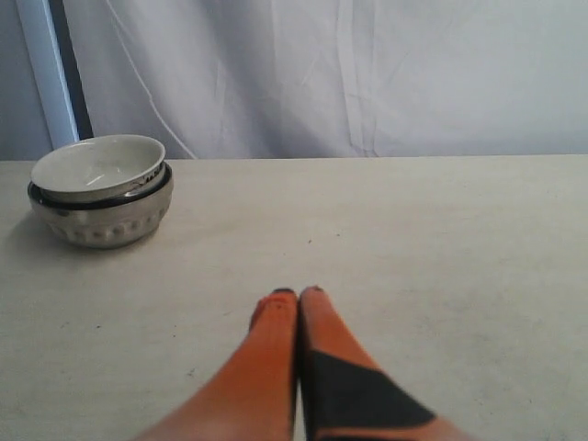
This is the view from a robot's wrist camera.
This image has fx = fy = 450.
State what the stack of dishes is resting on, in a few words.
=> On a light-coloured tabletop.
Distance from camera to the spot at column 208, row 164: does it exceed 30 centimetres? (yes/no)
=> Yes
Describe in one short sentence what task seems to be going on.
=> The gripper seems to be stacking or unstacking bowls on a table.
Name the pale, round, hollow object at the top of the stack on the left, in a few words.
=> A whitish bowl.
